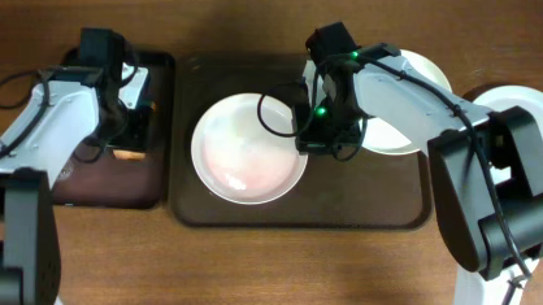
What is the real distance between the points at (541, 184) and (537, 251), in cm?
6.5
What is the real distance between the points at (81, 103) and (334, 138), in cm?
37.0
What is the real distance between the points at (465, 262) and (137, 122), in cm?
48.3
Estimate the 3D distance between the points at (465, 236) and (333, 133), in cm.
33.1
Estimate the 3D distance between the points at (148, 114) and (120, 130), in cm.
5.6
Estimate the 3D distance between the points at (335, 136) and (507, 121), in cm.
33.7
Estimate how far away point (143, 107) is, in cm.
84.5
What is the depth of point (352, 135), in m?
0.863
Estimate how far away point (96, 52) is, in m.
0.739
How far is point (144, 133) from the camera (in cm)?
83.5
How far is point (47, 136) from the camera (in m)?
0.546
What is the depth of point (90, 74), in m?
0.664
